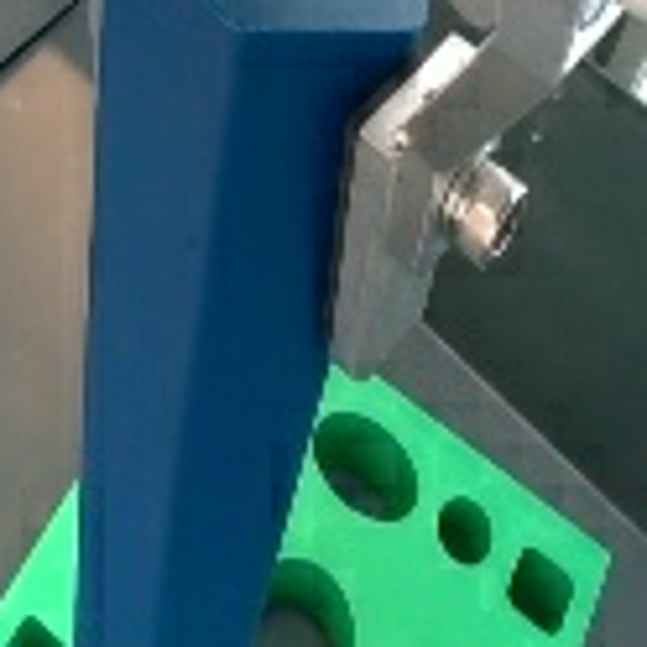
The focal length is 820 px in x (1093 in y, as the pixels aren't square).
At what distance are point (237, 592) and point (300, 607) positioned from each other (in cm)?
23.3

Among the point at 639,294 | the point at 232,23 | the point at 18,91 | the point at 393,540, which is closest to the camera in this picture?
the point at 232,23

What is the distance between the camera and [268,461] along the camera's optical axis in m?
0.171

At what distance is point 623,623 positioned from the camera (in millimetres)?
450

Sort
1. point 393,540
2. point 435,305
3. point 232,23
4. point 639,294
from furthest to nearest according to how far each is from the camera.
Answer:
point 435,305
point 639,294
point 393,540
point 232,23

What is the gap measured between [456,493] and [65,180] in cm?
28.7

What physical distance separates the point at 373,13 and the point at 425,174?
0.022m

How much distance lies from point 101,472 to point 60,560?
0.702 feet

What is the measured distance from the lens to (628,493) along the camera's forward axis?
1.547 ft

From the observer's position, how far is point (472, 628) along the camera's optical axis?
0.385 metres

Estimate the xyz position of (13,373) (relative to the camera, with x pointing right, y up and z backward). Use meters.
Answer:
(-0.181, -0.022, -0.456)

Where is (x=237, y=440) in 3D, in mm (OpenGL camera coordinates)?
(-17, -18, -162)

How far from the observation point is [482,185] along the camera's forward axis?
11.6 cm

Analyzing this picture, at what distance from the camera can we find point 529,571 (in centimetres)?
41.8

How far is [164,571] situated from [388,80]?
0.311 ft

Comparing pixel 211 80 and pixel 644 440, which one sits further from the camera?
pixel 644 440

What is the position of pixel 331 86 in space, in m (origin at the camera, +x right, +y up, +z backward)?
(0.001, 0.027, -0.125)

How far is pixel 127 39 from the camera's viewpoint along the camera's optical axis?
0.130m

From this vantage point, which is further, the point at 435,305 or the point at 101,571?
the point at 435,305

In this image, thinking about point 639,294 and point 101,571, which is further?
point 639,294

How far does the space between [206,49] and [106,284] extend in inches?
1.87

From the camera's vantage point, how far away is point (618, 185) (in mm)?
415

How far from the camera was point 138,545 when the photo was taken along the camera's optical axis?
177 mm
